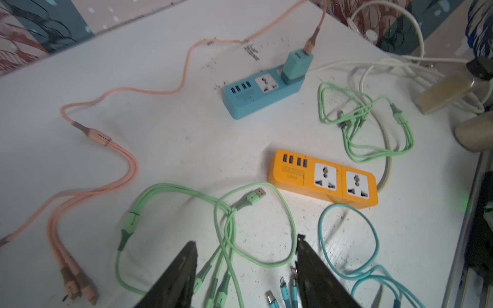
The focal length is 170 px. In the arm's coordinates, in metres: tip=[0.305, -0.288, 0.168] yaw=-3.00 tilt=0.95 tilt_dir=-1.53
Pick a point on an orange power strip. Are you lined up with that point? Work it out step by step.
Orange power strip: at (323, 178)
Spot straight below the gripper: (230, 246)
Error right in the image ≈ 0.131 m
Error up in the image ≈ 0.083 m
Image right, in the arm's axes = (cos(yaw), sin(yaw)) = (cos(-3.00), sin(-3.00)) = (-0.990, -0.141)
Image up, in the arm's axes = (-sin(yaw), cos(yaw)) = (0.141, -0.990)
Move = error right × image right + error up × image up = 0.131 × (-0.990, -0.141) + 0.083 × (0.141, -0.990) = (-0.118, -0.101) m
Target = tip + move = (0.305, -0.288) + (-0.118, -0.101) = (0.187, -0.389) m
Length of the move = √((-0.118)² + (-0.101)²) = 0.155 m
Lined up (within 0.02 m)? 0.155 ≥ 0.02, so no
